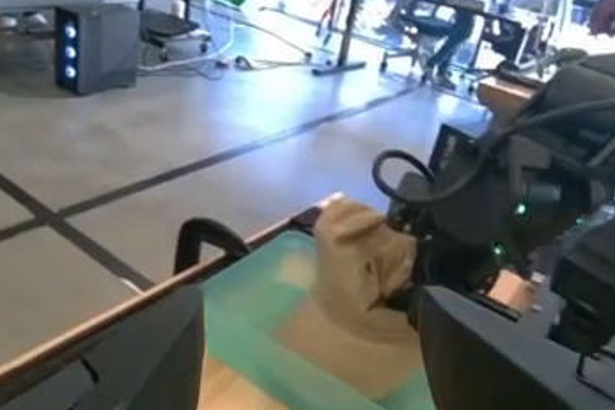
i need the depth for the teal tray located at (282,354)
Answer: The teal tray located at (282,354) lies at roughly 516 mm from the camera.
how much left or right till im lined up with the tan hat located at (357,291)
Answer: The side-to-side move that centers the gripper on the tan hat located at (357,291) is 73 mm to the right.
Operator here: in the gripper camera, should I jog up or down to aim at the teal tray located at (282,354)?
Answer: To be aimed dead at the teal tray located at (282,354), I should move in my camera view down.
What forward distance along the gripper's axis separates the fingertips from the tan hat located at (357,291)?
Answer: Looking down the gripper's axis, the fingertips are behind the tan hat located at (357,291) by 391 mm.
